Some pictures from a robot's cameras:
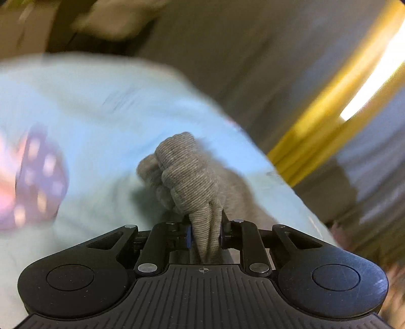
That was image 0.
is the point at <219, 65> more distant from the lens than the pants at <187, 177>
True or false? True.
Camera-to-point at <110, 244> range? Roughly 0.078 metres from the viewpoint.
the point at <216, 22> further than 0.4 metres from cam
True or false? True.
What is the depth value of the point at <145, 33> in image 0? I'd say 1.071 metres.
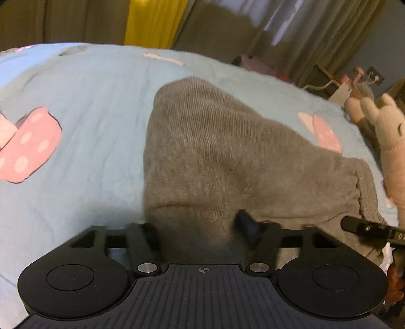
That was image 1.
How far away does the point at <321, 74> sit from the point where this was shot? Roughly 1.073 metres.
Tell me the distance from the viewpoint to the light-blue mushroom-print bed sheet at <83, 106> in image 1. Roughly 0.178 metres.
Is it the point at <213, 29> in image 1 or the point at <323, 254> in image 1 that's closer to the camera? That would be the point at <323, 254> in image 1.
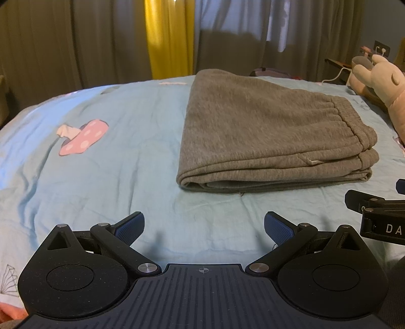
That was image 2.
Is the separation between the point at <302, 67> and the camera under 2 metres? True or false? True.
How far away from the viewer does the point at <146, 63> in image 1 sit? Roughly 0.266 metres.
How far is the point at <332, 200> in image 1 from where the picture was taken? About 0.183 metres.
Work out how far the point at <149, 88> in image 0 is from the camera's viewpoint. I'd say 0.348 metres.
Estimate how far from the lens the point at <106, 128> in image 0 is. It's about 0.223 metres away.
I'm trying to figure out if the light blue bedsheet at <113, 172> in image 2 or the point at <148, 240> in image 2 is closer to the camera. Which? Closer: the point at <148, 240> in image 2
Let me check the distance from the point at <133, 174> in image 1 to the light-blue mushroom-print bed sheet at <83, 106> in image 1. I get 0.108 metres.
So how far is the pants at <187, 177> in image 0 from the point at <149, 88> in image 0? My estimate is 0.299 metres.
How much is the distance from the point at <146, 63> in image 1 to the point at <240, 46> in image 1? Approximately 0.945 metres.
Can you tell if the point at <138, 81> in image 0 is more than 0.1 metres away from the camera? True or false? True.
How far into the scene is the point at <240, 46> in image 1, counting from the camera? Somewhere near 0.953 metres.
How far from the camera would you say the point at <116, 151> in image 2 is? 0.276 metres from the camera.
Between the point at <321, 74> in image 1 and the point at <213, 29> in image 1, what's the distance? 0.846 metres or so.
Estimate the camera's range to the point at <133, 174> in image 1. 0.163 metres.
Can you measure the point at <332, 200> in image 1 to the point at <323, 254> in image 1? Looks like 0.158 metres.
